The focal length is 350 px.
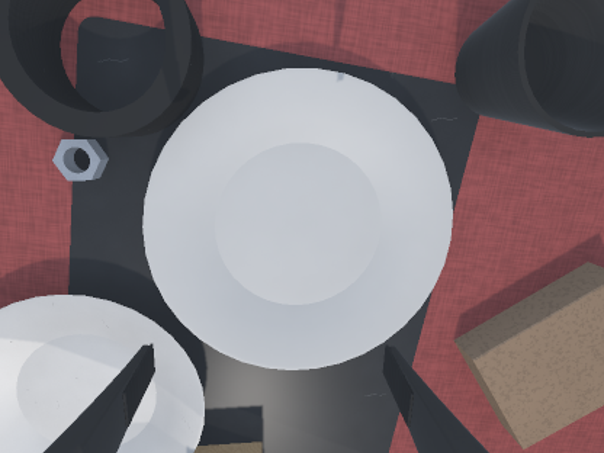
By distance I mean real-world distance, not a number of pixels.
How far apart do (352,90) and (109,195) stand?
0.176 metres

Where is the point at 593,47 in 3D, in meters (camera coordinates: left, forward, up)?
(-0.173, 0.219, 0.108)

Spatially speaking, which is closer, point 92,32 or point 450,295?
point 92,32

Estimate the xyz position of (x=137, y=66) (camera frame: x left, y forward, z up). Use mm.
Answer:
(106, 214, 103)

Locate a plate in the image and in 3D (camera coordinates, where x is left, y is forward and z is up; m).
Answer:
(298, 218), at (0.003, 0.250, 0.006)

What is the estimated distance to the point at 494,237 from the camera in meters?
0.280

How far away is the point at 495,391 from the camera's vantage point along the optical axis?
283mm

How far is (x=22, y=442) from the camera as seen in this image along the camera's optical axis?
0.855ft

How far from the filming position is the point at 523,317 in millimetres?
283

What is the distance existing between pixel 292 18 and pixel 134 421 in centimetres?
31.9

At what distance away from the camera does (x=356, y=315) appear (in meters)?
0.268

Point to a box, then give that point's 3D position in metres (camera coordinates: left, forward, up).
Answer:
[559,353], at (-0.193, 0.282, -0.095)

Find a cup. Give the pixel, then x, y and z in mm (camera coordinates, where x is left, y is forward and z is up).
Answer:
(568,45), at (-167, 230, 115)

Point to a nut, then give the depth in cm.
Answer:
[70,166], 21.6 cm

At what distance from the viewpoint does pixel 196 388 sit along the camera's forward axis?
25.6cm

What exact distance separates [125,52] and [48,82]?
50 millimetres

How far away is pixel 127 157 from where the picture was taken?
22.7 centimetres

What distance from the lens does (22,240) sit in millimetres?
231

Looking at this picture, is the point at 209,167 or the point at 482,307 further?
the point at 482,307

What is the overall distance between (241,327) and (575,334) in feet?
0.814
